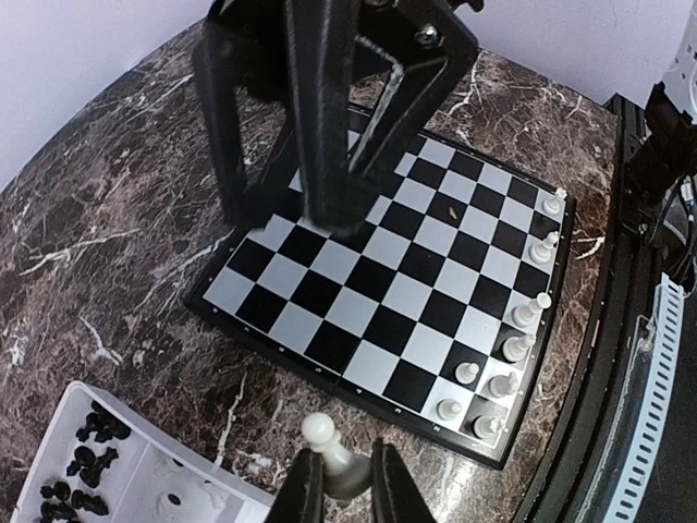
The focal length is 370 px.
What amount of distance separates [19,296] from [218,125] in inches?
14.47

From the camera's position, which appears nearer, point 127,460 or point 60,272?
point 127,460

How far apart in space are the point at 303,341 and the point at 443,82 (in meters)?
0.214

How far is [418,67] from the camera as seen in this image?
0.106 meters

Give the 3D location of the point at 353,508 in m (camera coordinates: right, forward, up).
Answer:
(0.003, 0.064, -0.049)

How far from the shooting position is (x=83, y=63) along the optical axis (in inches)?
16.81

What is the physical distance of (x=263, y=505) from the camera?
199 millimetres

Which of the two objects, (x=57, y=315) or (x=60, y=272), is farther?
(x=60, y=272)

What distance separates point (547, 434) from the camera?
251mm

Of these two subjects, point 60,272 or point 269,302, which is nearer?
point 269,302

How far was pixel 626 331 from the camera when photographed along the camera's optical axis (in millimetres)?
286

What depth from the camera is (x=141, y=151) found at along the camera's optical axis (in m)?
0.391

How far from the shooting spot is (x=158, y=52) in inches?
19.66

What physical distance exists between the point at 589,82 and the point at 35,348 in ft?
2.792

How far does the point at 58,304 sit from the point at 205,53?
12.52 inches

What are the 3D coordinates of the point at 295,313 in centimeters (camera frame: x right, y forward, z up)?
(-3.4, 28.5, -3.9)

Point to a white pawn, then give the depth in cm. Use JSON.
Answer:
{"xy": [323, 441], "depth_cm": 8.7}

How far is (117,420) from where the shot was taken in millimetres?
245
